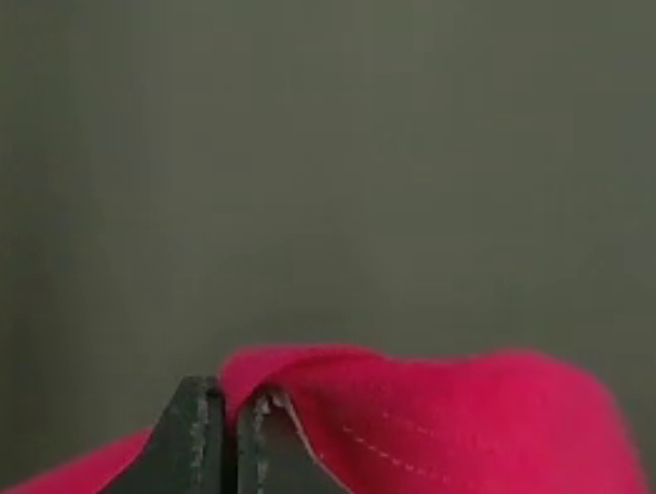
Query: camera to point (434, 101) distance pls
Report lengths in mm.
Result: Roughly 566 mm.
Query: What depth would a depth sensor at the camera report for point (199, 339) (mm)?
Result: Roughly 504 mm.
Query: Where along the depth axis is point (386, 13), counting from the camera (mm)?
Result: Roughly 573 mm.
Query: Checking: how far is point (434, 101) from point (199, 339) (mm)?
Result: Roughly 192 mm.
Query: how far away is point (617, 106) from the camera in this shot
Report lengths in mm.
Result: Roughly 591 mm.
Query: How far away does point (366, 46) sit from the point where this was shot (mm)?
Result: Roughly 565 mm.
Query: How far from point (366, 46) is point (261, 299) (mm)?
Result: Roughly 160 mm.
